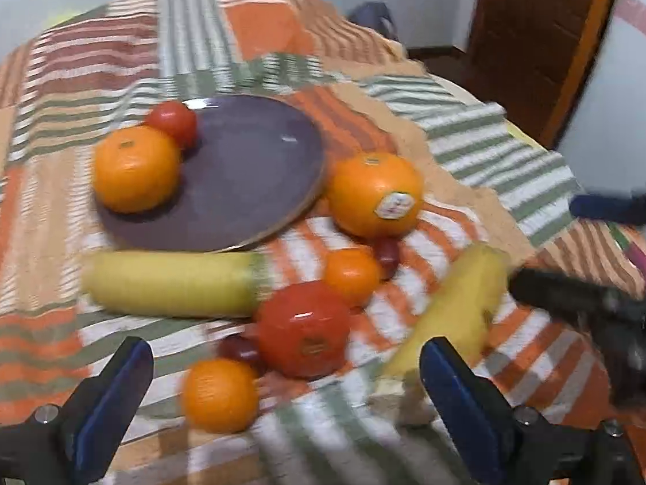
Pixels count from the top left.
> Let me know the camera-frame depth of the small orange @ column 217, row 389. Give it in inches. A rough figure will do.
5 in
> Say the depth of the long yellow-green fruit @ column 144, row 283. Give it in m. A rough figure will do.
0.18 m
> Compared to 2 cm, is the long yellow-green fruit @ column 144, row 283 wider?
Yes
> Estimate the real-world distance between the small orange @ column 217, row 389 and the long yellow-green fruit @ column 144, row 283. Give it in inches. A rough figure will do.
3 in
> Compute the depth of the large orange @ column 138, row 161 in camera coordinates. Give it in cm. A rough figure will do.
22 cm
